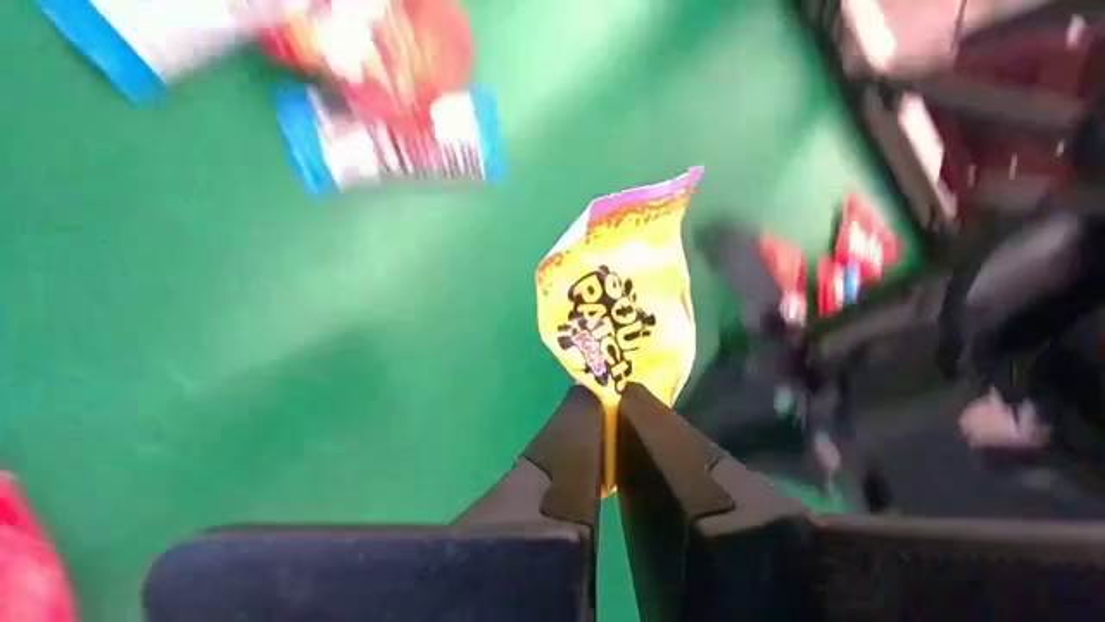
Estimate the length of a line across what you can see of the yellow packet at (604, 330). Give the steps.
Physical span ≈ 3.1 cm
Edge pixels: (537, 328), (694, 334)
Apparent span = sqrt((694 - 537)^2 + (334 - 328)^2) = 157 px
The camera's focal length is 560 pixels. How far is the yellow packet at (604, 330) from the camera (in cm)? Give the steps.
Depth = focal length * physical span / apparent span = 560 * 3.1 / 157 = 11.1 cm
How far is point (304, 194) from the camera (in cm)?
21.3
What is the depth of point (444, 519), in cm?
23.0
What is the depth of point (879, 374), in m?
0.234
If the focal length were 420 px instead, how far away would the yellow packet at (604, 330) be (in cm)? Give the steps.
Depth = focal length * physical span / apparent span = 420 * 3.1 / 157 = 8.3 cm
